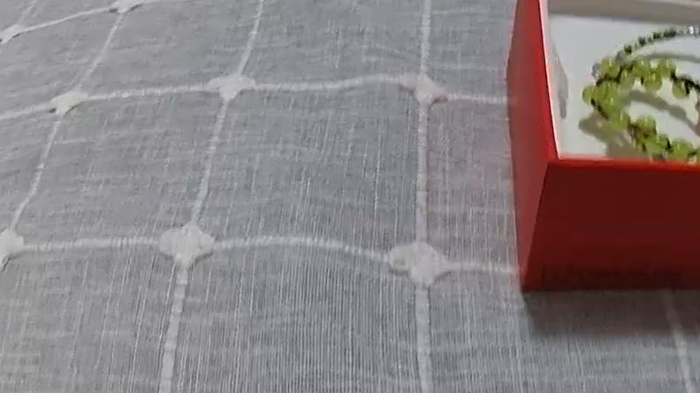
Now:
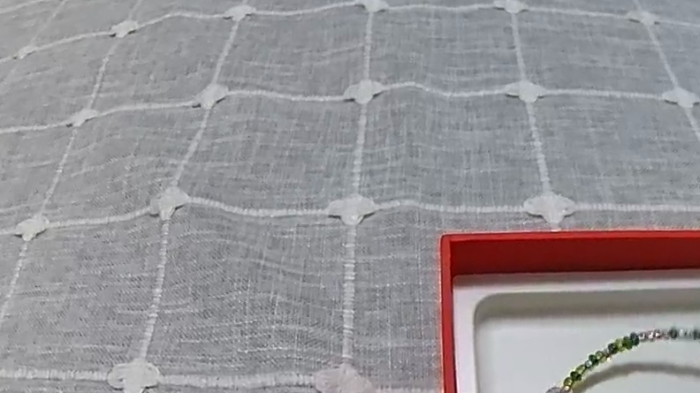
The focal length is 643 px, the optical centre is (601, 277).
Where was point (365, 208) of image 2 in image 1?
out of view
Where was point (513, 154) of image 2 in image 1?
out of view
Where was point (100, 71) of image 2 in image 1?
out of view
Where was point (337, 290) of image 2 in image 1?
[416, 31]
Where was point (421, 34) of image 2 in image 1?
out of view
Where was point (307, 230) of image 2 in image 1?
out of view
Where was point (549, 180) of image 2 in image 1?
out of view
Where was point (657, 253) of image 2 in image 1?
out of view
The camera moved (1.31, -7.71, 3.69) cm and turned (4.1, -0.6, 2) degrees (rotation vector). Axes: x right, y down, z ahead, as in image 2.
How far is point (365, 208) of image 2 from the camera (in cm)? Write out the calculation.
In image 1: out of view, so can't triangulate
Depth by eye ≈ 20.9 cm
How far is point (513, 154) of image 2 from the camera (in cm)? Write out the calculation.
In image 1: out of view, so can't triangulate
Depth by eye ≈ 23.9 cm
